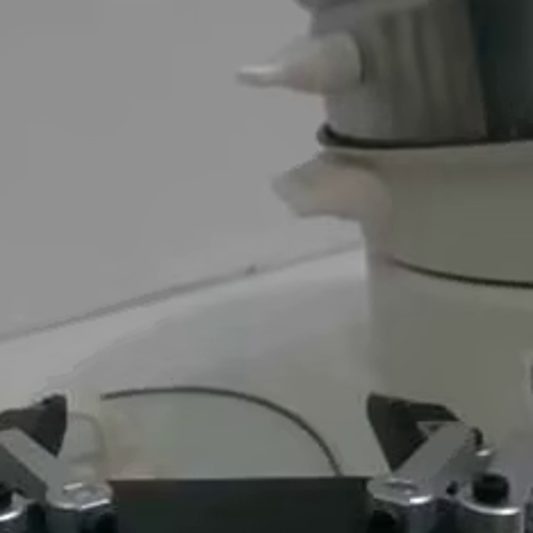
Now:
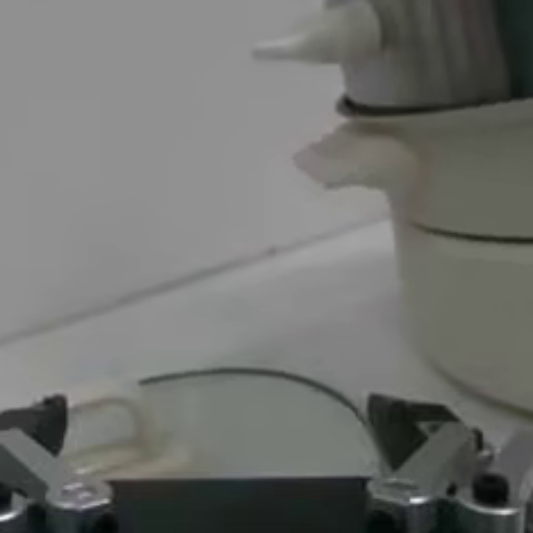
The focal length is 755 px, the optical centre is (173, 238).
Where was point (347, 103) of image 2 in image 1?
[328, 133]
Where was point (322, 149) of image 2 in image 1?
[299, 176]
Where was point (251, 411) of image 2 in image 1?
[214, 432]
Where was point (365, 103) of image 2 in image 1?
[346, 134]
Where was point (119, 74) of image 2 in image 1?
[107, 84]
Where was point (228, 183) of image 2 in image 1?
[210, 200]
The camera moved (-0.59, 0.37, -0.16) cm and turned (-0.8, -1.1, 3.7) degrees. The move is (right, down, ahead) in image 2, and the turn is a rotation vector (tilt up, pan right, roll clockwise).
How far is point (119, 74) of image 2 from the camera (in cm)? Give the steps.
Match in image 1: (107, 84)
Lens distortion: small
With the camera's turn undone = (107, 84) rotated by (0.8, 1.1, -3.7) degrees = (111, 77)
Parallax in x = 111 - 119 = -8 px, too small to triangulate
Depth by eye ≈ 64.6 cm
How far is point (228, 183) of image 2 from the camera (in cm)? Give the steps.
Match in image 1: (210, 200)
Lens distortion: small
With the camera's turn undone = (210, 200) rotated by (0.8, 1.1, -3.7) degrees = (222, 187)
Parallax in x = 222 - 228 = -6 px, too small to triangulate
Depth by eye ≈ 67.7 cm
